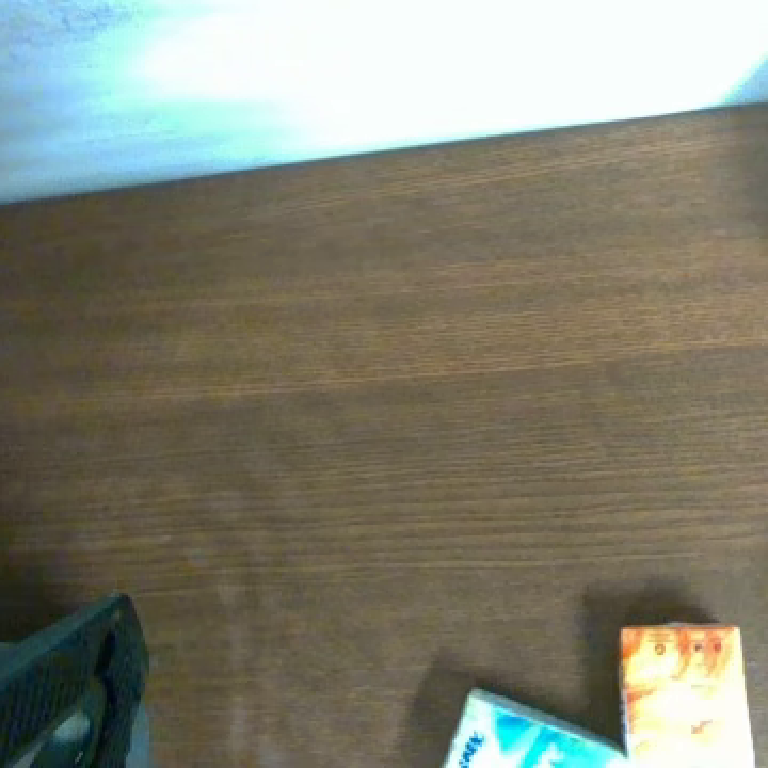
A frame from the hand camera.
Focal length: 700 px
How far in front of the end effector tip, along its axis, is the orange box near (688, 724)? (Unit: centimeters) Roughly is fine. Tell me briefly. -> The orange box near (688, 724): 13 centimetres.
Work out how much the end effector should move sideways and vertically to point at the orange box near (688, 724). (Unit: centimeters) Roughly is fine. Tell me briefly. -> Approximately 9 centimetres right and 19 centimetres down.
